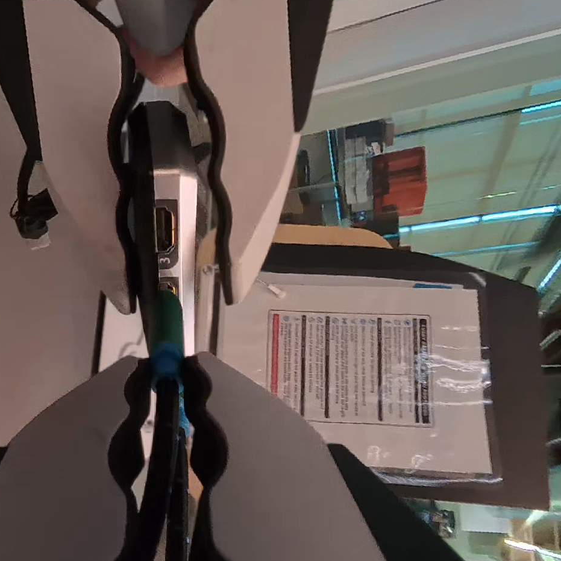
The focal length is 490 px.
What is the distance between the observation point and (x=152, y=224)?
146 mm

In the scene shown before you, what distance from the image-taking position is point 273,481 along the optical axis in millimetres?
82

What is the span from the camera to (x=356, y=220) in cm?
459.6

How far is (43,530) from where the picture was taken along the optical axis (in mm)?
64

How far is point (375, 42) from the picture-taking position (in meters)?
3.555

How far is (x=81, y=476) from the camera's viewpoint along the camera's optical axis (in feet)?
0.249

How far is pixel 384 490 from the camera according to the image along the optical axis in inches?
3.32

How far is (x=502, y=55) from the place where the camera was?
368.7 cm

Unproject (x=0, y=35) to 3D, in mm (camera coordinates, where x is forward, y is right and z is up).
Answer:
(139, -79, 66)

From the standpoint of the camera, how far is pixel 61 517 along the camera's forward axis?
67 mm
